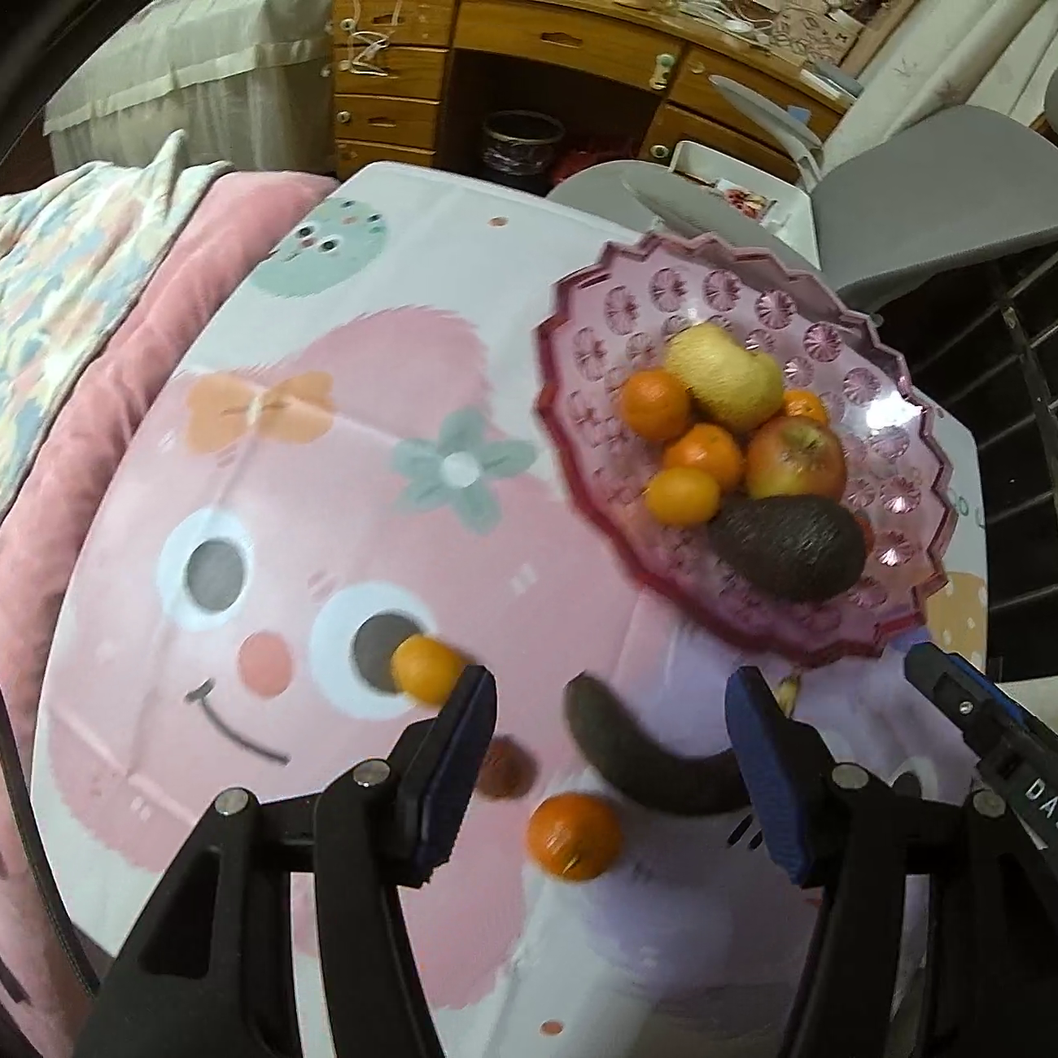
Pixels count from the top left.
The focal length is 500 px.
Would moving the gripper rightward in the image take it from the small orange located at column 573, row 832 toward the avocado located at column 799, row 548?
yes
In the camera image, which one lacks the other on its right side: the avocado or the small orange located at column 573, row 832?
the avocado
